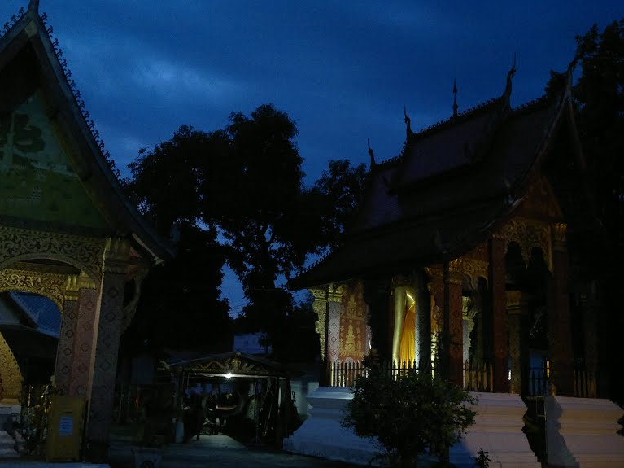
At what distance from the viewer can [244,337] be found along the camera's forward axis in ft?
175

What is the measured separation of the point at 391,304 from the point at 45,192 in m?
9.22

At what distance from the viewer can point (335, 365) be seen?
1665 cm

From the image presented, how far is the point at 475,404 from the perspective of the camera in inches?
465

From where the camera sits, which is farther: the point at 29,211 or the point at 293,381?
the point at 293,381

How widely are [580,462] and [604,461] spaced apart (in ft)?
2.26

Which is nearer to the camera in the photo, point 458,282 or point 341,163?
point 458,282

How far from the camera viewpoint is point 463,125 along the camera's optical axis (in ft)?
56.3

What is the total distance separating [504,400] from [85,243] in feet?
28.0

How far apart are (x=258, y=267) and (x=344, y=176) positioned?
6391 millimetres

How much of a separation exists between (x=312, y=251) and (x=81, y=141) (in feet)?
68.7

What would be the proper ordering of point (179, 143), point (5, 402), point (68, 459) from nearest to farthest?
point (68, 459) < point (5, 402) < point (179, 143)

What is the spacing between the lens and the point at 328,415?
15697 millimetres

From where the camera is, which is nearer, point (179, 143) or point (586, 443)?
point (586, 443)

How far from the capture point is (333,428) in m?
15.3

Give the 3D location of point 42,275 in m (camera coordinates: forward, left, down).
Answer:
(12.48, 5.32, 0.82)

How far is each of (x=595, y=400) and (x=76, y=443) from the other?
34.1ft

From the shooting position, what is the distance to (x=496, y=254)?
13.7 meters

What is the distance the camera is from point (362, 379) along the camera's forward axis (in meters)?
10.0

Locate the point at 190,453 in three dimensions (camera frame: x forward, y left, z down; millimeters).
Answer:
(14903, 2845, 5157)

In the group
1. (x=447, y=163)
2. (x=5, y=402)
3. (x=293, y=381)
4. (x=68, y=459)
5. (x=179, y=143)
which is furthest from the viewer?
(x=179, y=143)

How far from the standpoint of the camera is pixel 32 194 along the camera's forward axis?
10006 millimetres

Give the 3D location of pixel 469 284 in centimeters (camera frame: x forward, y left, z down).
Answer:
(1541, -380, 121)
